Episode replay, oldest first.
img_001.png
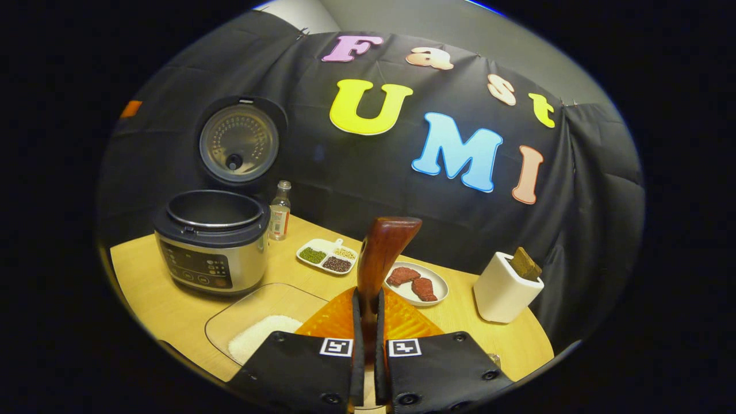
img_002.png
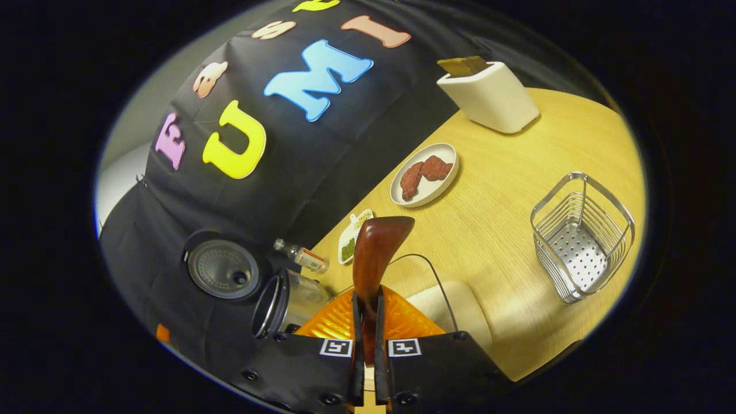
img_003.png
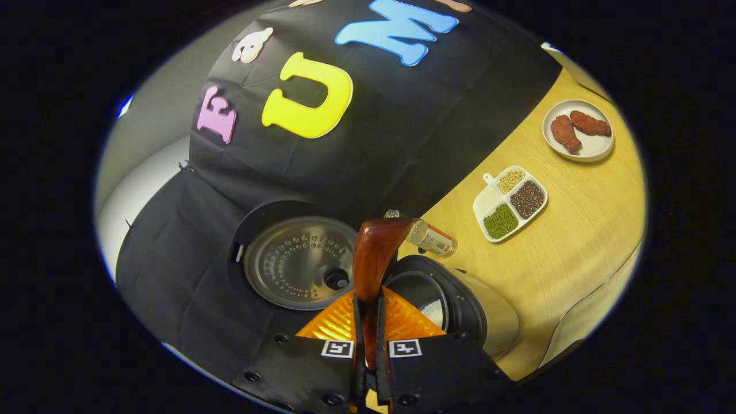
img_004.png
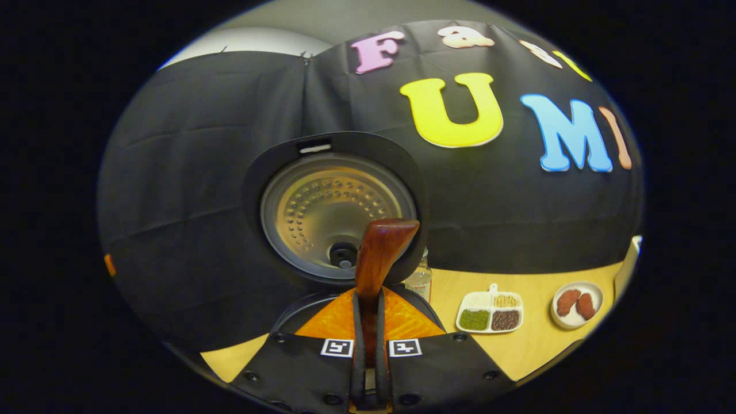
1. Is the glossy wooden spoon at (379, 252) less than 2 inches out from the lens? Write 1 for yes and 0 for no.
0
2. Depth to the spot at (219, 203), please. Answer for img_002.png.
Approx. 27.4 inches
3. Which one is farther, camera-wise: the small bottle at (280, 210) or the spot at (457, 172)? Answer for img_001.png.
The spot at (457, 172)
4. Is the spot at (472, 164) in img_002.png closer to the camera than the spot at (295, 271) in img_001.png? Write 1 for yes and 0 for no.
1
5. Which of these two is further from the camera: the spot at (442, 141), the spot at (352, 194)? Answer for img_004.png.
The spot at (442, 141)
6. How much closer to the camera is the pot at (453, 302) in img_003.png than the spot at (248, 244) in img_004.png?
19.6 inches
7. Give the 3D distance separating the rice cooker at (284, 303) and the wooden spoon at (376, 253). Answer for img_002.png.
Approx. 10.5 inches
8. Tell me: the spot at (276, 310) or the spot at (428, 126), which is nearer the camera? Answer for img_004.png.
The spot at (428, 126)
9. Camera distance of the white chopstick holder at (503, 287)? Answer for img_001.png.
Approx. 12.6 inches
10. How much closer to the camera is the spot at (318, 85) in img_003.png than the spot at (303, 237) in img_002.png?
15.4 inches
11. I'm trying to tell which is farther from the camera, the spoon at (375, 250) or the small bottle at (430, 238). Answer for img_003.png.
The small bottle
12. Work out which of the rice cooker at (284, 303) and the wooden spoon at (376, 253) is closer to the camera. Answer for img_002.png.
The wooden spoon
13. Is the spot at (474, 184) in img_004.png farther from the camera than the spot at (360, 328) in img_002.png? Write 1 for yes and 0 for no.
1
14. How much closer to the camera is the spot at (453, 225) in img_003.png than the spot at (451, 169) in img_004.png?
2.9 inches
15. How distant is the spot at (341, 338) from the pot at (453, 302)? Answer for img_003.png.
Approx. 5.4 inches
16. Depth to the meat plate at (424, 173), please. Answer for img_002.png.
Approx. 18.2 inches
